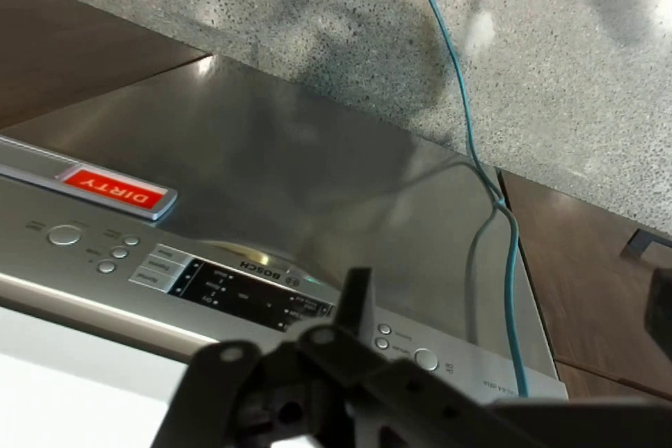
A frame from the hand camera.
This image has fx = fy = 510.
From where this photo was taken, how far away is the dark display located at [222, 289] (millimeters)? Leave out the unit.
405

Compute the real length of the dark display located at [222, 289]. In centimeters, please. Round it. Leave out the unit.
10

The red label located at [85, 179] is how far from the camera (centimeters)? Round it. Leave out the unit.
46

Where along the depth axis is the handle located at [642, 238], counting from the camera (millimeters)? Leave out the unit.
947

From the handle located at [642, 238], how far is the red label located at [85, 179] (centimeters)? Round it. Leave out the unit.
87

